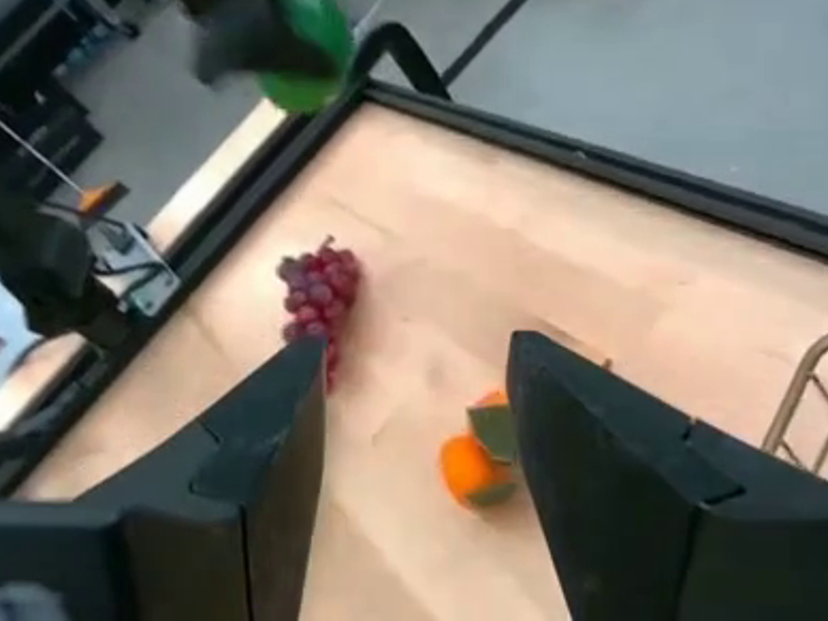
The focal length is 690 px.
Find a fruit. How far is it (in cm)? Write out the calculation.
Location: (481, 485)
Edges: (442, 448), (501, 500)
Span in pixels = √((501 − 442)² + (500 − 448)²) = 79 px
Actual span ≈ 4.4 cm
Distance from the camera = focal length × actual span ÷ span in pixels = 690 × 4.4 ÷ 79 = 38.4 cm
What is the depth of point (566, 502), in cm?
8.3
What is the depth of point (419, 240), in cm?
58.7
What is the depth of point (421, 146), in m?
0.659
